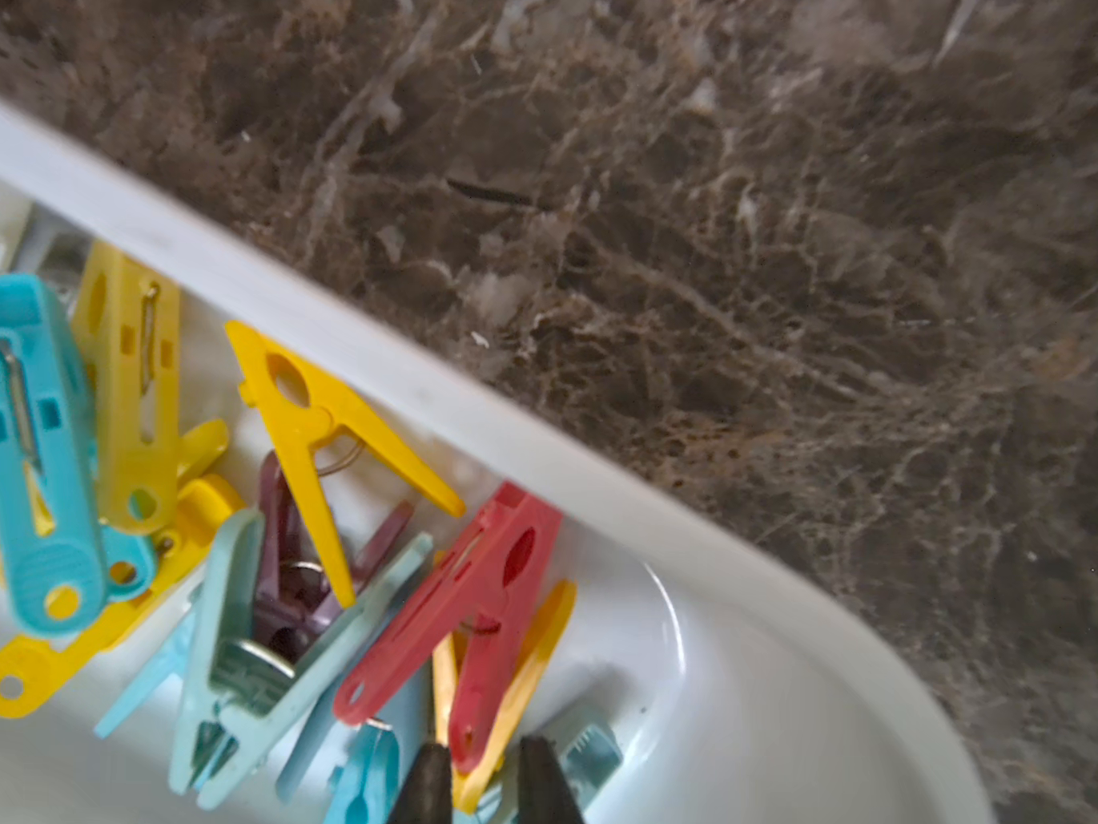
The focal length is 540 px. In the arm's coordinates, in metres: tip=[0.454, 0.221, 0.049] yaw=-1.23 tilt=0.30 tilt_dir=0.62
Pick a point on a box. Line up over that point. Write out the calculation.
Box: pixel (299, 311)
Going straight down, the gripper lands at: (492, 715)
Gap right in the picture ≈ -0.014 m
Gap up in the picture ≈ 0.071 m
Picture right, in the arm's axes = (cos(yaw), sin(yaw)) = (cos(-1.23), sin(-1.23)) = (0.334, -0.942)
Picture up, in the arm's axes = (-sin(yaw), cos(yaw)) = (0.942, 0.334)
Move = gap right × picture right + gap up × picture up = -0.014 × (0.334, -0.942) + 0.071 × (0.942, 0.334) = (0.062, 0.037) m
Target = tip + move = (0.454, 0.221) + (0.062, 0.037) = (0.516, 0.258) m
Length of the move = √(0.062² + 0.037²) = 0.072 m
Lined up to begin with (within 0.02 m)? 0.072 ≥ 0.02, so no
